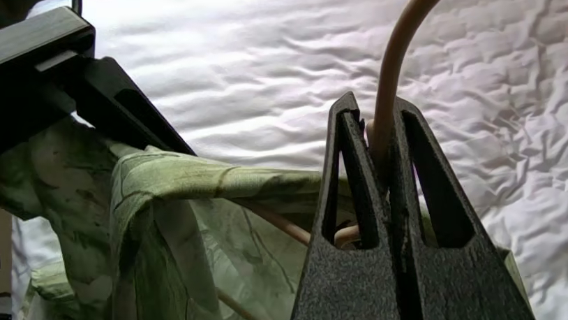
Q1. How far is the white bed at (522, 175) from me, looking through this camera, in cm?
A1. That's 65.1 cm.

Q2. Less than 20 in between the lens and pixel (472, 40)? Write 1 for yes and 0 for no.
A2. 0

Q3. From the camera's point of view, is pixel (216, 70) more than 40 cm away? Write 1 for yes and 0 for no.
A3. 1

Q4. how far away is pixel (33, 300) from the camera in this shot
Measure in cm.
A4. Estimated at 56.3 cm.

